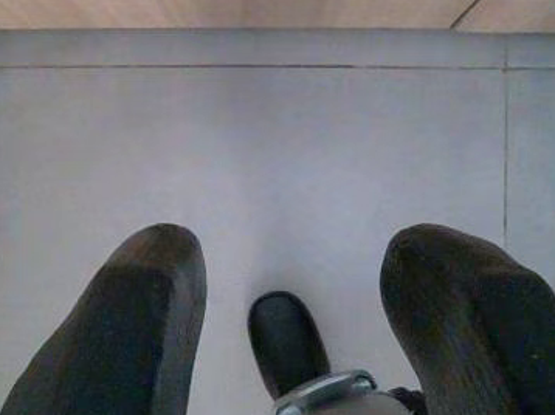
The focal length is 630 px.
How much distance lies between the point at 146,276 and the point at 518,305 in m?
0.042

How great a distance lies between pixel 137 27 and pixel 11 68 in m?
0.146

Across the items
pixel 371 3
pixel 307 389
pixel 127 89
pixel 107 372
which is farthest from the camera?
pixel 127 89

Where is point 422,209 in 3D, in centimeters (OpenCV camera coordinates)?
(15.1, 0.2, 66.9)

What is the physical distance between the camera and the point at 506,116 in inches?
26.32

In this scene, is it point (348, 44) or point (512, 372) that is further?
point (348, 44)

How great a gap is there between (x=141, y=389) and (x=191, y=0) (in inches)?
21.32

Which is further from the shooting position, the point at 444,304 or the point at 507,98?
the point at 507,98

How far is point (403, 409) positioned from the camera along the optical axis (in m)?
0.272

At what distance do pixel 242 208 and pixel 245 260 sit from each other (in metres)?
0.056

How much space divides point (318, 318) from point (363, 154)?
18.0 cm

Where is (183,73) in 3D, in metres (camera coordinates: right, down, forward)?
(-0.099, -0.141, 0.661)

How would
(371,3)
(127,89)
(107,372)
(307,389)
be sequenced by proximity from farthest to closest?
1. (127,89)
2. (371,3)
3. (307,389)
4. (107,372)

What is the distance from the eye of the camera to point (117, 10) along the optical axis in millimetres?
584

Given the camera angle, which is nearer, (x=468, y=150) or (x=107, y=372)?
(x=107, y=372)

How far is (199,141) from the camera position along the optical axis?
66.3 centimetres

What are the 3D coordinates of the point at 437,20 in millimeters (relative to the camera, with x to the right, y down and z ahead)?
(154, -180, 614)

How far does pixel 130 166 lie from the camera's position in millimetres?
664

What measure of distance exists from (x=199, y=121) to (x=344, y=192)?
17.1 centimetres

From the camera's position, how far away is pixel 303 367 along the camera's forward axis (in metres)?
0.646

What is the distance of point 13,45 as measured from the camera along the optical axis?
660 millimetres

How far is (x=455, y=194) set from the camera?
0.669 metres

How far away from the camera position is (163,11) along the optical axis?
59.0cm
